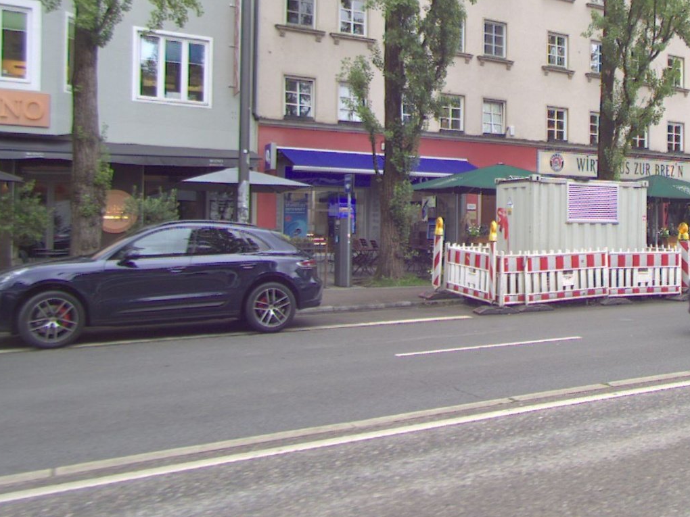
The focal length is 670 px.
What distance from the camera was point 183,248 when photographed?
1004 centimetres

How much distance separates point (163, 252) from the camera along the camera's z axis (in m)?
11.3

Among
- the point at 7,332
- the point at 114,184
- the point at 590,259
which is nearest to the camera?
the point at 7,332

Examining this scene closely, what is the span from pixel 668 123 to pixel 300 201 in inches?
705

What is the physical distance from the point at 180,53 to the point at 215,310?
13214mm

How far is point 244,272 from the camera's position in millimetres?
10253

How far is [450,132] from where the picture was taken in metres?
24.4

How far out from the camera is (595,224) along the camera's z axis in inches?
526

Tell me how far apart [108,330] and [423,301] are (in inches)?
224

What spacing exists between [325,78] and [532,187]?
11.7m

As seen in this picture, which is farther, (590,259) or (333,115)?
(333,115)

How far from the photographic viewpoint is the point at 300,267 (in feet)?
34.6

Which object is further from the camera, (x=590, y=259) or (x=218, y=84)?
(x=218, y=84)

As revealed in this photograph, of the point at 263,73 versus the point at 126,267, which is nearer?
the point at 126,267

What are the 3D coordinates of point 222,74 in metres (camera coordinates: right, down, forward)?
(-3.74, -5.58, 21.49)

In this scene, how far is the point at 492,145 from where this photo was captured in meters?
25.1

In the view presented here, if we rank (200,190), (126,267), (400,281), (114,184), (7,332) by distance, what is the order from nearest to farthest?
(126,267) → (7,332) → (400,281) → (114,184) → (200,190)

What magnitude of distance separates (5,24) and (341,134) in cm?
977

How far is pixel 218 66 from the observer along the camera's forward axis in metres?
21.4

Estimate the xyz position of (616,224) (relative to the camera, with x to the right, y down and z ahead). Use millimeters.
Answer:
(5814, -692, 13563)

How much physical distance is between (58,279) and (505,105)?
64.5 ft

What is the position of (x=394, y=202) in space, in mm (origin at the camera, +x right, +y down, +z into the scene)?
(1268, -1374, 16976)

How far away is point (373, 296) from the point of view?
13552 mm
